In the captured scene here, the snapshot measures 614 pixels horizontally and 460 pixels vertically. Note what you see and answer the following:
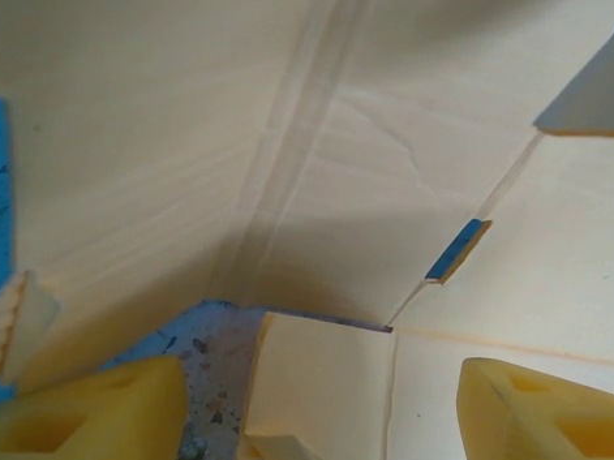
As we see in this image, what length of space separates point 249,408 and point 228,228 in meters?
0.039

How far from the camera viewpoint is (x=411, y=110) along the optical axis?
79 mm

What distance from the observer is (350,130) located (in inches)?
3.20

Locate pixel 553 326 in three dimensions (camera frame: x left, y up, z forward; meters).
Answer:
(-0.061, -0.024, 0.125)

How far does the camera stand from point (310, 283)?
11.0 centimetres

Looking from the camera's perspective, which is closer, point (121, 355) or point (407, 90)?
point (407, 90)

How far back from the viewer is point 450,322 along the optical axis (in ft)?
0.399

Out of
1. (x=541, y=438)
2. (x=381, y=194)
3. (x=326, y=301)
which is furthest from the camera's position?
(x=326, y=301)

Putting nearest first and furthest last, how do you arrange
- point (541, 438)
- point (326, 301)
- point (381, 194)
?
point (541, 438) → point (381, 194) → point (326, 301)

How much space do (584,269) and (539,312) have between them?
0.052ft

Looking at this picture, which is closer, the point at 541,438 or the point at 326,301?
the point at 541,438

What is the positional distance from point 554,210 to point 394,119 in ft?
0.136

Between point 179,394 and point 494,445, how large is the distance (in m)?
0.053

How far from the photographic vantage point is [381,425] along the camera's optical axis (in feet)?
0.380

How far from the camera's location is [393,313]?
11.9 centimetres

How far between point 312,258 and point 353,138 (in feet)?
0.100

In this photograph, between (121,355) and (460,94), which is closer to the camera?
(460,94)

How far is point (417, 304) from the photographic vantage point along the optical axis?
0.383ft

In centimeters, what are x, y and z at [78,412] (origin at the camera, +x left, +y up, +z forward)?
(3.2, -2.5, 7.3)

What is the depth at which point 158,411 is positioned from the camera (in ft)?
0.270

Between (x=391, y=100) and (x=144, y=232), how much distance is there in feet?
0.153

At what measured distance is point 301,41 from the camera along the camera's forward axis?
69mm

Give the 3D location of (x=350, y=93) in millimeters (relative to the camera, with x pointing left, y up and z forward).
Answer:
(-7, 21, 76)
